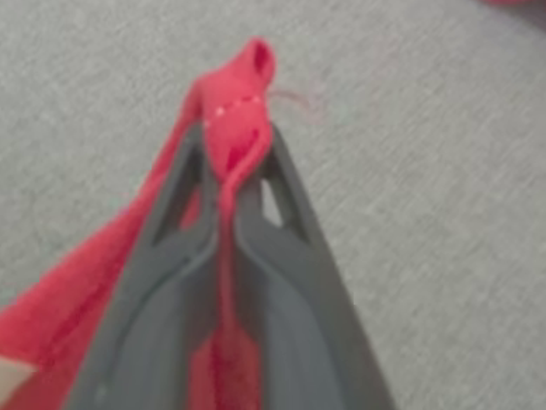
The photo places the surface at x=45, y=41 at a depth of 25 centimetres.
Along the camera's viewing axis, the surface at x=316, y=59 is 26 centimetres out.
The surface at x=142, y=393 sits 7 centimetres from the camera.
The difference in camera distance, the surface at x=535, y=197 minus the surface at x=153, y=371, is 17 centimetres.
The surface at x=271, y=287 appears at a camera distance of 8 centimetres.
